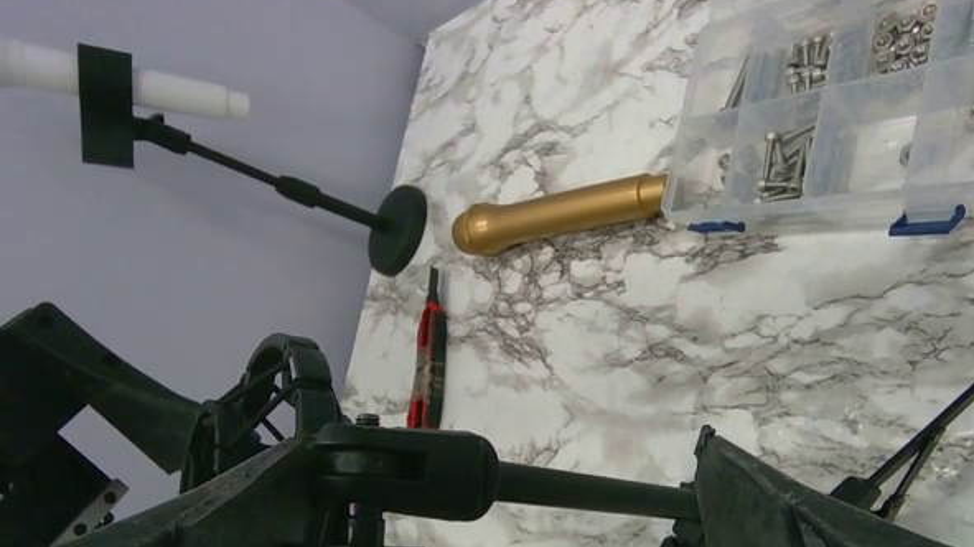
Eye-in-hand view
If the image were mistakenly rotated a full 360 degrees, which side of centre would the parts box near (857, 116) land on, left or right?
A. right
B. left
Answer: A.
If one sentence says the parts box near (857, 116) is not left of centre and another says the parts box near (857, 116) is not right of centre, which sentence is wrong, the first or the second?
A. the first
B. the second
Answer: B.
